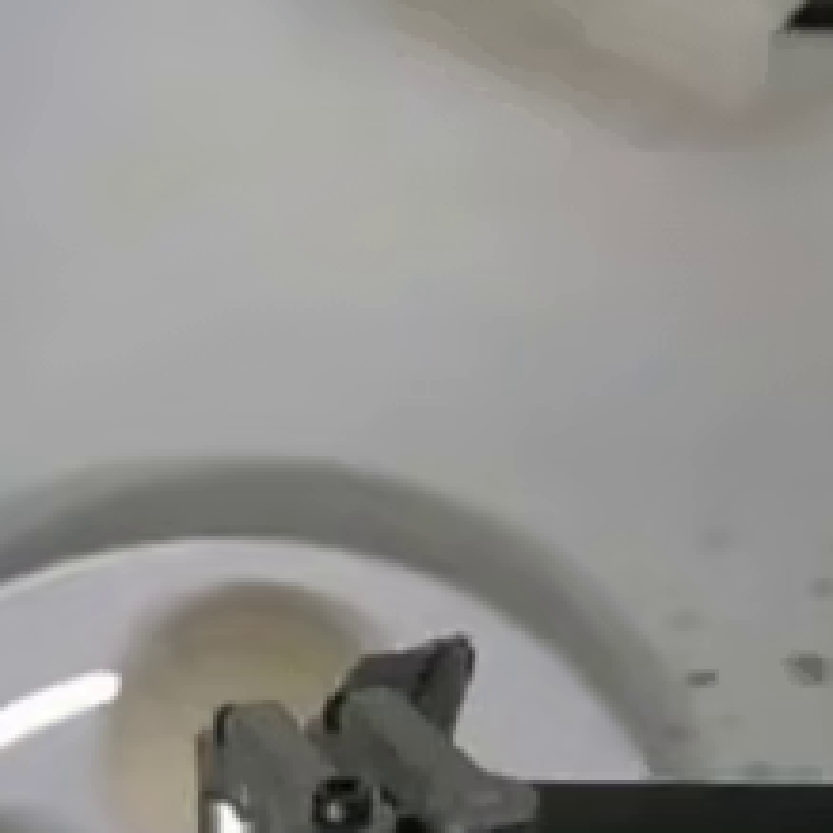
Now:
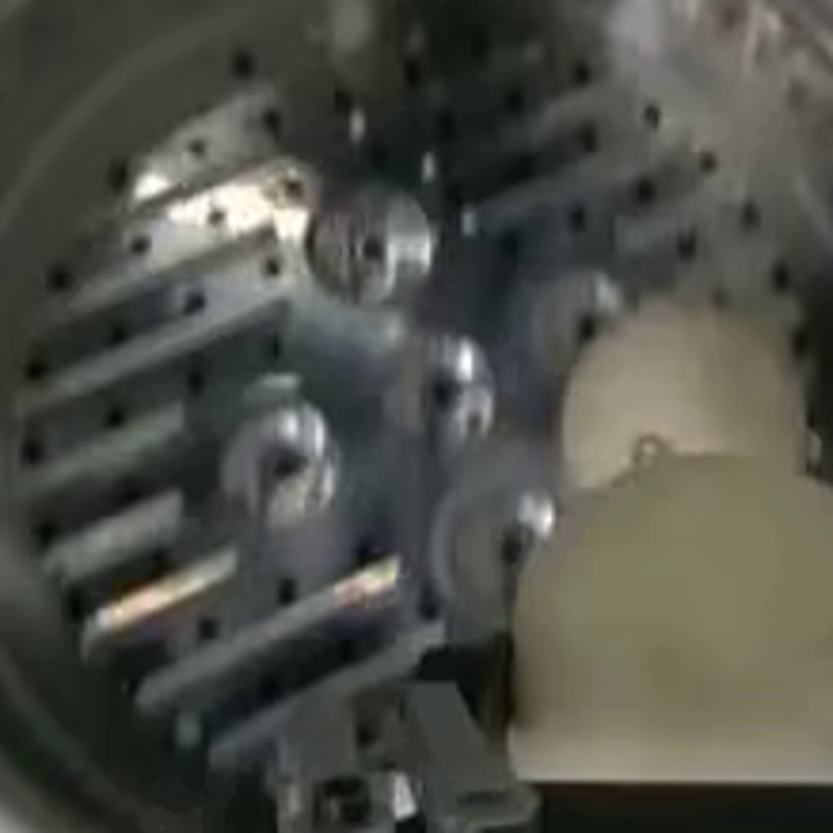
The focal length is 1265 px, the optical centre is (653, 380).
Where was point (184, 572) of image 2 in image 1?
out of view
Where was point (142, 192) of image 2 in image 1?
out of view
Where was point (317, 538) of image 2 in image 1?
out of view
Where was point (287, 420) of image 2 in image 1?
out of view
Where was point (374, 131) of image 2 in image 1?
out of view
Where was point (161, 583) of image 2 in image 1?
out of view
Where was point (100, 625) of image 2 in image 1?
out of view
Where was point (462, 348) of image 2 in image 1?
out of view
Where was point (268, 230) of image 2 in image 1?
out of view
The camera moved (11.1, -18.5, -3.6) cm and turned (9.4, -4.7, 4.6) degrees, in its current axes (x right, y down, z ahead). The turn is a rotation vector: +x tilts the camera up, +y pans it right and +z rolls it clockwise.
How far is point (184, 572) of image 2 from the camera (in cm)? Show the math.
Match in image 1: out of view, so can't triangulate
Depth by eye ≈ 36.4 cm
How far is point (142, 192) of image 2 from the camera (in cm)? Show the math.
Match in image 1: out of view, so can't triangulate
Depth by eye ≈ 38.9 cm
